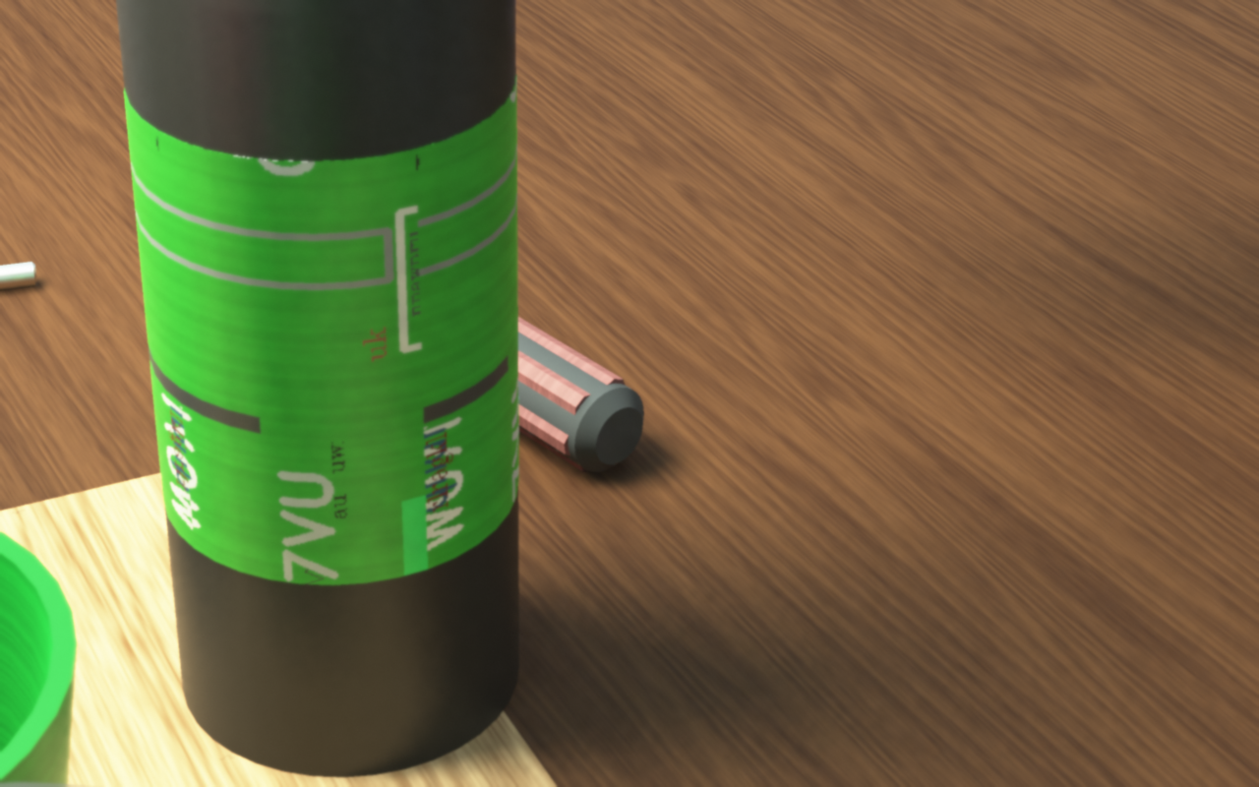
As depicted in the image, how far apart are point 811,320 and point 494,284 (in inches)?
7.04

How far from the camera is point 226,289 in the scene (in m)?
0.368

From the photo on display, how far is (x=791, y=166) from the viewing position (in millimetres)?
617

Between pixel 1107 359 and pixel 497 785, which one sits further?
pixel 1107 359

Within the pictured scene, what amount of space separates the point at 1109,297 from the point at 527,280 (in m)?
0.133

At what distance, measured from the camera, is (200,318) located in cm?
37.3

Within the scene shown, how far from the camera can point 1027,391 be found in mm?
527

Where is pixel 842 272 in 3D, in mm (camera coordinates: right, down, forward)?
(49, -28, 570)

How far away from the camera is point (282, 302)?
14.41 inches

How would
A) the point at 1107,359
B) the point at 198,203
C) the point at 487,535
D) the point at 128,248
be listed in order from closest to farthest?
the point at 198,203 → the point at 487,535 → the point at 1107,359 → the point at 128,248

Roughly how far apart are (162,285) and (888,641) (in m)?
0.153

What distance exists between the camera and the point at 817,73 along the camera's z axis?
0.667 metres

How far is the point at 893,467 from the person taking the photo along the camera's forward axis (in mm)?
500

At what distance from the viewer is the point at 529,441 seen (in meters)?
0.506

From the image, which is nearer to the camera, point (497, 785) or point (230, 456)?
point (230, 456)

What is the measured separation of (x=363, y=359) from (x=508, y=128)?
4.2cm

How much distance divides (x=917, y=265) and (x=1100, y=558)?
0.120 meters

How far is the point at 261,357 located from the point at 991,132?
1.020 feet

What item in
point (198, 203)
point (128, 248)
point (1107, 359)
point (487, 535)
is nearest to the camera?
point (198, 203)

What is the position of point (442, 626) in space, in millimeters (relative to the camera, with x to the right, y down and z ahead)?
(-31, 38, 405)

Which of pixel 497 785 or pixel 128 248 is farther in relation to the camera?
pixel 128 248

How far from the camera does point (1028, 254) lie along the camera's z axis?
58.0 centimetres

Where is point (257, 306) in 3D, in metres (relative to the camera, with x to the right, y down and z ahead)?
(-0.056, -0.013, 0.367)
